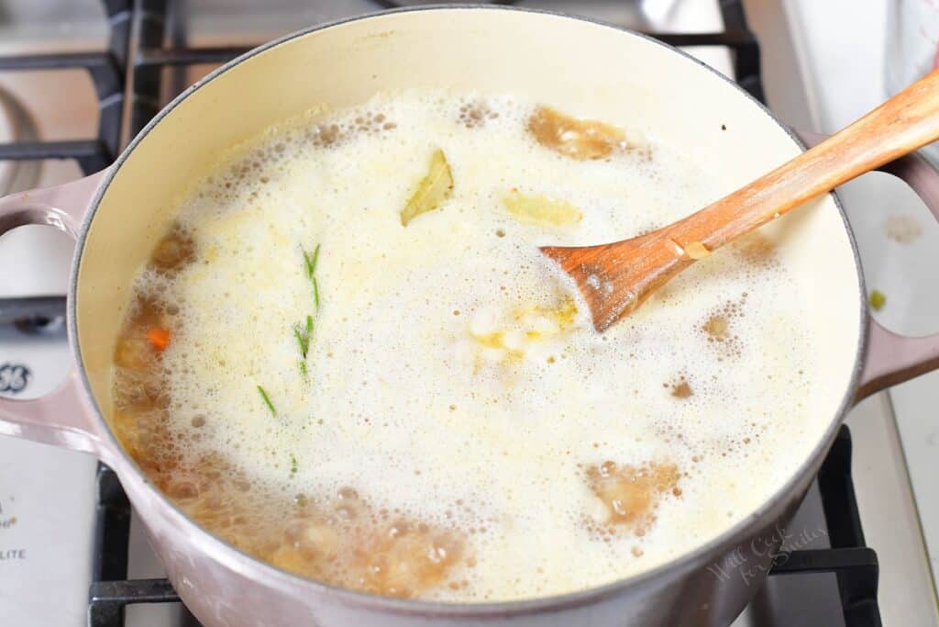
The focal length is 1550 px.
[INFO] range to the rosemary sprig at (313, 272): 0.56 m
